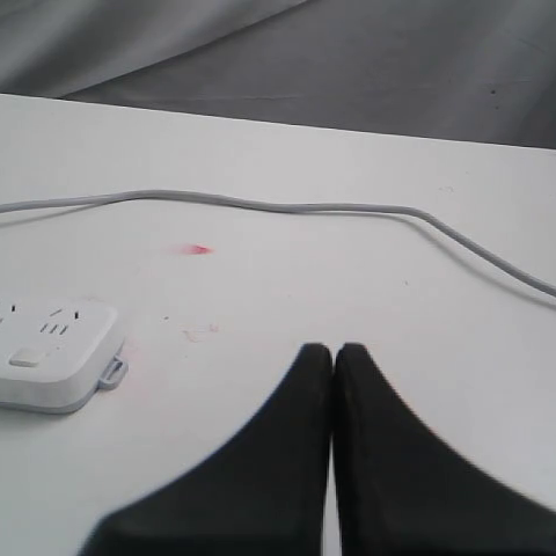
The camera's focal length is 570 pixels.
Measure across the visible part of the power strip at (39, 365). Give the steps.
Actual span ~ 7.1 cm
Endpoints: (37, 410), (43, 299)
Span in pixels = sqrt((43 - 37)**2 + (410 - 299)**2) = 111 px
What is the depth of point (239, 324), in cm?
40.3
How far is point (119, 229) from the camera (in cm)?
50.3
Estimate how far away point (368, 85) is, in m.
1.220
